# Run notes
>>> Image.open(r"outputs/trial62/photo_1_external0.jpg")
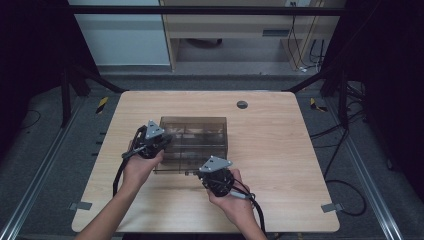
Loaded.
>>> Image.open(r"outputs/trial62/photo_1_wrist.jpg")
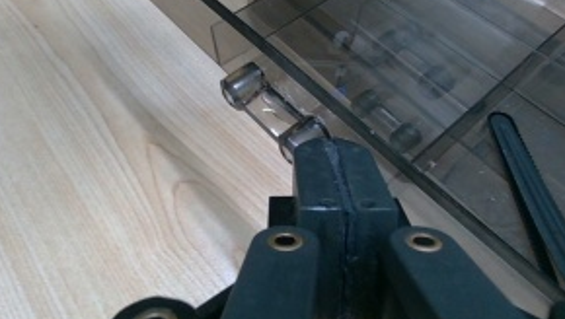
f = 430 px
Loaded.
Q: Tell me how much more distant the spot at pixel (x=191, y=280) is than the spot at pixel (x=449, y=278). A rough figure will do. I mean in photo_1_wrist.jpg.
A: The spot at pixel (x=191, y=280) is farther from the camera than the spot at pixel (x=449, y=278) by 5 inches.
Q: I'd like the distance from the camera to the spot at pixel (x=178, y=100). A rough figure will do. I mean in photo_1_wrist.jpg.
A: The camera is separated from the spot at pixel (x=178, y=100) by 9 inches.
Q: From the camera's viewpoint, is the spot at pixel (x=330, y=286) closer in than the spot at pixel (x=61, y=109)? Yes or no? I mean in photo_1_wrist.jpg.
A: Yes.
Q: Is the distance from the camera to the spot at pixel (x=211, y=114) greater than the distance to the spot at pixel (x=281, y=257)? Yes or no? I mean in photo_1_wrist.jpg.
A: Yes.
